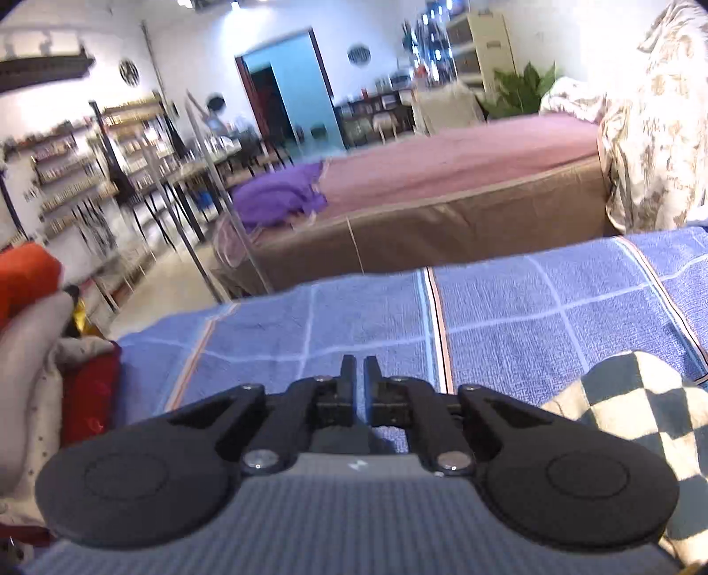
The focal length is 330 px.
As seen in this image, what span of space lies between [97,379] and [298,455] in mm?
369

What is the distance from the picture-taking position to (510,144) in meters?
0.88

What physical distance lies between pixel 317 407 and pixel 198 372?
0.34 m

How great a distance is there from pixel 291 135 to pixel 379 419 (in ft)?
16.34

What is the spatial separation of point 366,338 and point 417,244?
18.43 inches

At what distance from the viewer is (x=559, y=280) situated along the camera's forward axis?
358 millimetres

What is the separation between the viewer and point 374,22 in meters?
3.49

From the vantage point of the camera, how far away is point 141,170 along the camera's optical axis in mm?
3254

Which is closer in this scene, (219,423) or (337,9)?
(219,423)

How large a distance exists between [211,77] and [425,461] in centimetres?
521.3

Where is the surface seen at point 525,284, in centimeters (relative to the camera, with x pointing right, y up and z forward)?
(21.1, 0.1, 37.5)

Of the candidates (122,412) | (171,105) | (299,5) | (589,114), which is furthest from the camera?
(171,105)

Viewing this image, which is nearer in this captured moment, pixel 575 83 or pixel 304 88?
pixel 575 83

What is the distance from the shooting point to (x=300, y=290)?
0.47 meters

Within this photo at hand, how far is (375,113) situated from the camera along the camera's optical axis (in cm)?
407.6

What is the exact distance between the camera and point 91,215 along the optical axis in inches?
93.12

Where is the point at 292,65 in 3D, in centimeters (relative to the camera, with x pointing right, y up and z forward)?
(-91.6, 312.0, 386.0)

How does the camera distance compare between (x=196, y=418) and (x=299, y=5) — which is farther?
(x=299, y=5)

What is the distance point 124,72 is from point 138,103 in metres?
0.54

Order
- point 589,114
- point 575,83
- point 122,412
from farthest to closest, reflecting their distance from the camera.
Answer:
point 575,83 > point 589,114 > point 122,412

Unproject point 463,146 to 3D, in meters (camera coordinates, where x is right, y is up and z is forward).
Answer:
(0.347, 0.452, 0.970)

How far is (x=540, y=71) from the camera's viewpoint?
5.022 ft

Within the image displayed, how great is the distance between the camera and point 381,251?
0.80 meters
